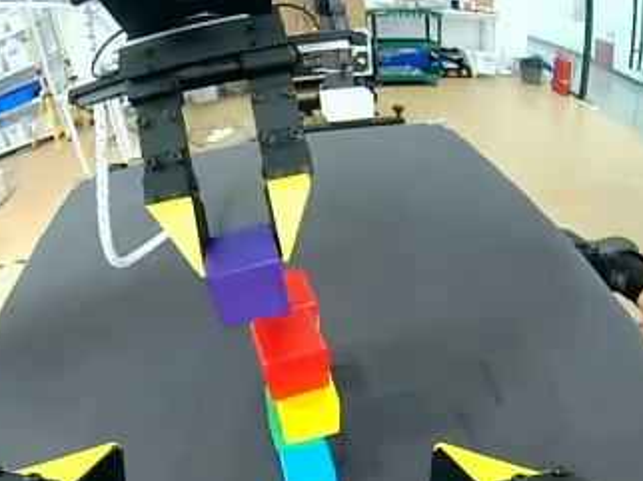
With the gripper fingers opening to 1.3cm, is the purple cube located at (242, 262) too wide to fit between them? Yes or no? Yes
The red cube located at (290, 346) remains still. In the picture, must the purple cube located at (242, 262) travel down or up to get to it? Down
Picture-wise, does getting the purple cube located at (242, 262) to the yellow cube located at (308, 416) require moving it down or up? Down
